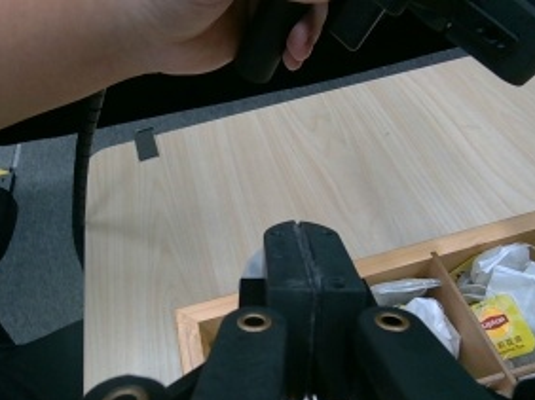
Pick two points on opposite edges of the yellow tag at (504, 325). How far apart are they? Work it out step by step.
True size ≈ 3.3 cm
Opposite edges: (489, 298), (523, 357)
Size in pixels = √((523 - 489)² + (357 - 298)²) = 68 px
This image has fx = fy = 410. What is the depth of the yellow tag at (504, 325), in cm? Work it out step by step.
Depth = focal length · true size / size in pixels = 410 · 3.3 / 68 = 19.9 cm
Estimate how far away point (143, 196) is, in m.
0.390
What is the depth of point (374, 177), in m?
0.374
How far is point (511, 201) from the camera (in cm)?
34.1
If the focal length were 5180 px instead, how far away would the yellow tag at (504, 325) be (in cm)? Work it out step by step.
Depth = focal length · true size / size in pixels = 5180 · 3.3 / 68 = 251.4 cm
